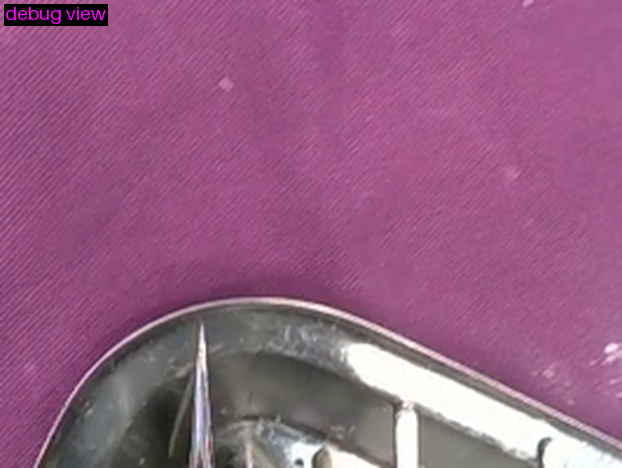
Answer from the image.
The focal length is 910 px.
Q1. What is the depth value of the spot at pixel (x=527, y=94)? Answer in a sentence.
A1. Its depth is about 14.5cm.

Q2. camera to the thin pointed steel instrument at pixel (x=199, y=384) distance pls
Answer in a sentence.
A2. Its depth is about 13.8cm.

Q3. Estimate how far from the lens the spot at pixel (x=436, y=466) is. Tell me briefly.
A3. Somewhere near 14.7cm.

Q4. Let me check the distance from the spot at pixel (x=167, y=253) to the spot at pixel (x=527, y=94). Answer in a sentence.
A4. The distance is about 6.0cm.

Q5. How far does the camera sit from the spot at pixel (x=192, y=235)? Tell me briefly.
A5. Somewhere near 14.0cm.

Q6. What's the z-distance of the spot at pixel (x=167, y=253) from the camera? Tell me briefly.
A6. Estimated at 14.0cm.

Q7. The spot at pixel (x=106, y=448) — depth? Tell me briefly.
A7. 13.9cm or so.

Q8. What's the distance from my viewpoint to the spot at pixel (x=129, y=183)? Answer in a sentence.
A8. It's about 13.8cm away.

